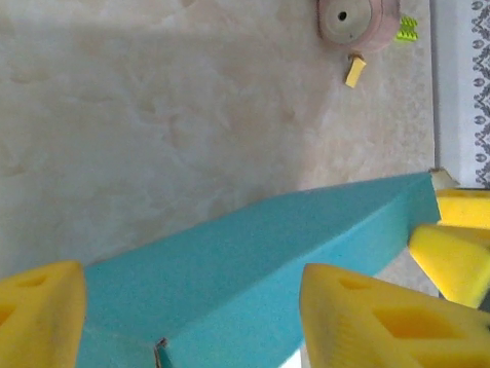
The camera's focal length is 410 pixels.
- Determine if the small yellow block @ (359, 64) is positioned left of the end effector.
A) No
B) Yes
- A)
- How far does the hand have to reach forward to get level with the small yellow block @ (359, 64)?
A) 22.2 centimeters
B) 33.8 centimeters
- B)
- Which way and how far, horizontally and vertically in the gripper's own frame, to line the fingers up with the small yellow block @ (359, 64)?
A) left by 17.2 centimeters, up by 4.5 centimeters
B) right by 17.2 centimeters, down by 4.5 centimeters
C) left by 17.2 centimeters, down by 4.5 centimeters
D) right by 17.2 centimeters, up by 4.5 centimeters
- B)
